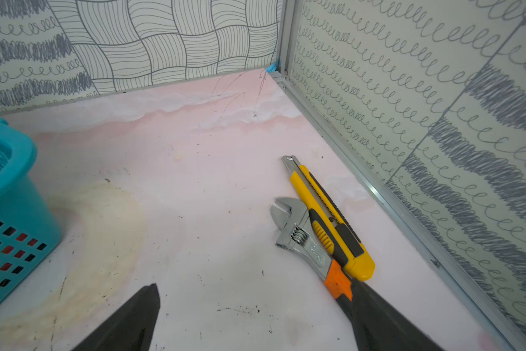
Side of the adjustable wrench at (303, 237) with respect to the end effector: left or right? Right.
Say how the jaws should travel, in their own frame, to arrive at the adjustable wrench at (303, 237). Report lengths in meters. Right 0.054 m / down 0.061 m / forward 0.106 m.
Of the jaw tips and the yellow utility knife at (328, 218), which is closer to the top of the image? The yellow utility knife at (328, 218).
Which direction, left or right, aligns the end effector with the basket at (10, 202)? Left.
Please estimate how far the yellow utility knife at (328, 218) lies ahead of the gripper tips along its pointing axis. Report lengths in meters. 0.122 m.
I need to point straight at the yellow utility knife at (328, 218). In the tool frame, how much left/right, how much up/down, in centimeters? Right 8.4 cm / down 4.9 cm.
